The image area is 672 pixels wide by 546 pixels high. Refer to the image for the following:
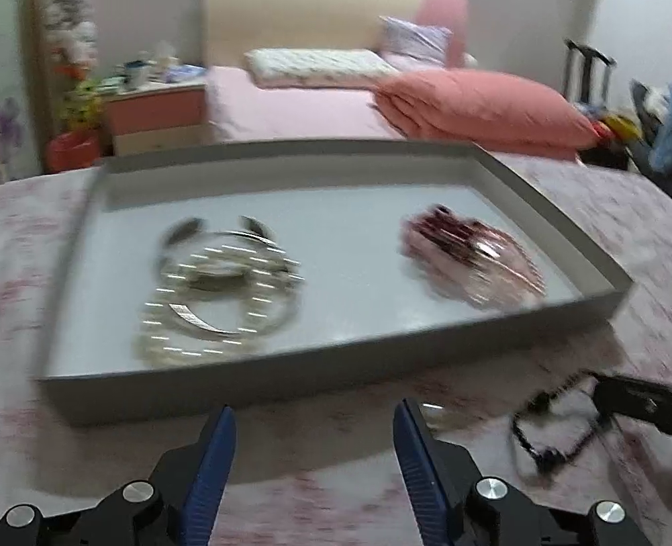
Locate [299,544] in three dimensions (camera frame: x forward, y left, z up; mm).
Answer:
(122, 12, -94)

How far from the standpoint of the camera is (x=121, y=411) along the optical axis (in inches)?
5.58

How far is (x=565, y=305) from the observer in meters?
0.193

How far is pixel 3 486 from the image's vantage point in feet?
0.364

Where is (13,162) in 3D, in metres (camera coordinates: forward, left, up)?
(1.340, 1.370, 0.512)

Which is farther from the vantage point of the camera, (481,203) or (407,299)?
(481,203)

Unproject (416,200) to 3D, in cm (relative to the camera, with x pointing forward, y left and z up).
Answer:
(32.5, -6.4, 5.8)

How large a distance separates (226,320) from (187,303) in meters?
0.025

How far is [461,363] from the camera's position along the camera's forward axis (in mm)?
196

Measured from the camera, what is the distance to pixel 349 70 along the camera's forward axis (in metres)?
1.701

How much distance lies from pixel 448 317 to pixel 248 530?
15.1cm

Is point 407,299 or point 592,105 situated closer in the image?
point 407,299

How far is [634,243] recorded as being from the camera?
0.343 metres

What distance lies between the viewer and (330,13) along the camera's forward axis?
1876 millimetres

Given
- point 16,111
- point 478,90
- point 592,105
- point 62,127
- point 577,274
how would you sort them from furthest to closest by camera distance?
1. point 592,105
2. point 62,127
3. point 16,111
4. point 478,90
5. point 577,274

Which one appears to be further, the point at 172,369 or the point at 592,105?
the point at 592,105

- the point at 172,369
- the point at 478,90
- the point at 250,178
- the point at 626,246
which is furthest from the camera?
the point at 478,90

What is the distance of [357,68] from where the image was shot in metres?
1.720

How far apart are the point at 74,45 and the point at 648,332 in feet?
7.086

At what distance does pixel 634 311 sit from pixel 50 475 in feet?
1.214

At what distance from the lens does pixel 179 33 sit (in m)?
1.754

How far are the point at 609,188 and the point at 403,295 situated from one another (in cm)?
42.0

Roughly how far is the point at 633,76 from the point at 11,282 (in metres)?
3.211
